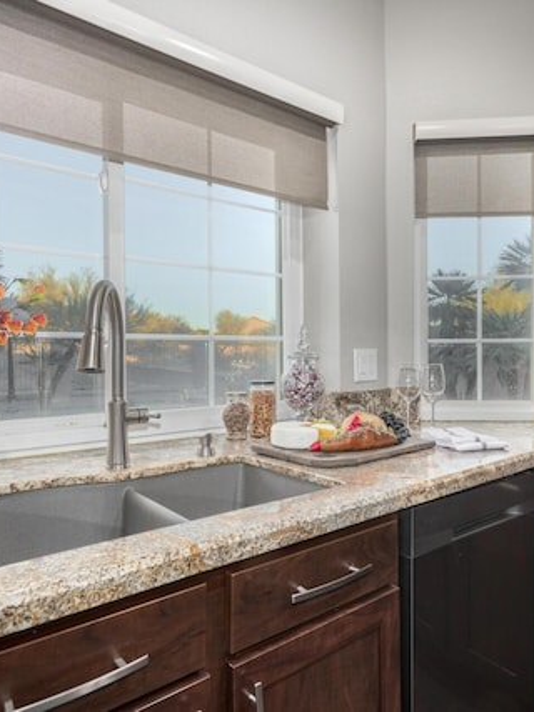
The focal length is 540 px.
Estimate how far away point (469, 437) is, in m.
1.595
